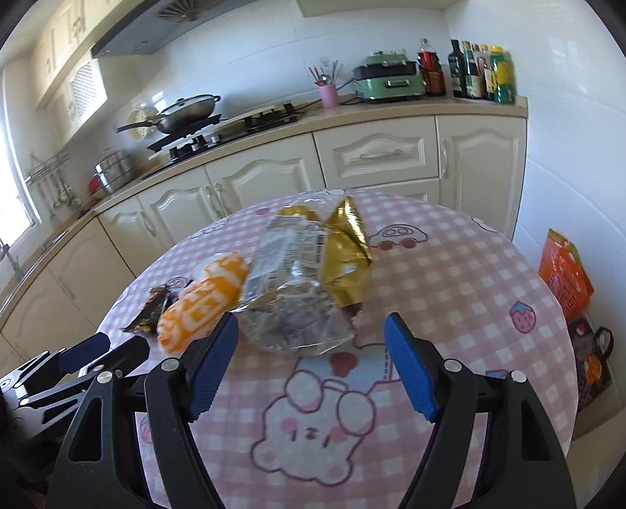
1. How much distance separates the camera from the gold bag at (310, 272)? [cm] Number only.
18.9
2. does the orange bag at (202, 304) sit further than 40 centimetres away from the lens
No
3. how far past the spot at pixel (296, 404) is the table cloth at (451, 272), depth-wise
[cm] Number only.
5.9
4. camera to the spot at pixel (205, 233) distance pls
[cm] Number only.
41.8
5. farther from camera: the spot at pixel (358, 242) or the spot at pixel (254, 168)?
spot at pixel (254, 168)
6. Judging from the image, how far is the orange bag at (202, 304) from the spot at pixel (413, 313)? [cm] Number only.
18.2
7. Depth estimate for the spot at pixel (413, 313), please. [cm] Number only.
19.2
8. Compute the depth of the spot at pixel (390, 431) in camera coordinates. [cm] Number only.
12.2
